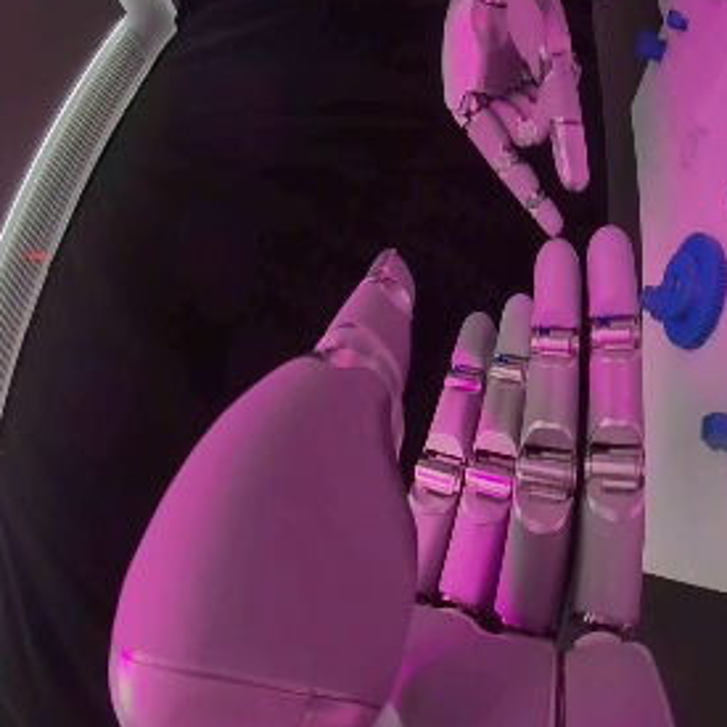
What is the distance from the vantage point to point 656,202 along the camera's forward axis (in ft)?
0.866

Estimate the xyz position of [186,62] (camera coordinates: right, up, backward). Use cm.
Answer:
(-69.5, 96.6, -114.3)

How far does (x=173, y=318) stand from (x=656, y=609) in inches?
39.22

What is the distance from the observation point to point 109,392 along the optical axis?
82.9 cm

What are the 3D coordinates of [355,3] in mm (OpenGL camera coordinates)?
(-27, 966, -983)

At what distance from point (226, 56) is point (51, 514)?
1.349m

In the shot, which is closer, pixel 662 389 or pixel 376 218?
pixel 662 389

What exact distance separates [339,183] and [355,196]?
0.055m

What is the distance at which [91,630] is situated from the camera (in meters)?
0.697

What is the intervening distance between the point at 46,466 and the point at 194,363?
24.96 inches

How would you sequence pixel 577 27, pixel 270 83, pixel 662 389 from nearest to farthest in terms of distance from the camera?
pixel 662 389 < pixel 577 27 < pixel 270 83

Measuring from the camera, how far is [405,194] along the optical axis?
0.767 metres

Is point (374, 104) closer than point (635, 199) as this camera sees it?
No

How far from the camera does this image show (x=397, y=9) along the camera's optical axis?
93.1 centimetres

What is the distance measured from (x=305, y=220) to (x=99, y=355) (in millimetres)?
669

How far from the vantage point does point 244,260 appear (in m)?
0.823

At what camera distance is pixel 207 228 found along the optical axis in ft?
2.873

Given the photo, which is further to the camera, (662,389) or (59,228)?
(59,228)

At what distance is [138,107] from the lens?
1.145 metres

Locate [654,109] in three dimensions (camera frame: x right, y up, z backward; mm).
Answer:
(285, 206, -252)

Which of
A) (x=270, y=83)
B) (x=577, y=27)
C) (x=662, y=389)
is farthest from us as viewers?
(x=270, y=83)

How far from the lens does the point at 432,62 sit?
0.844 metres

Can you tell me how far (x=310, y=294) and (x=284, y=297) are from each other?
62mm
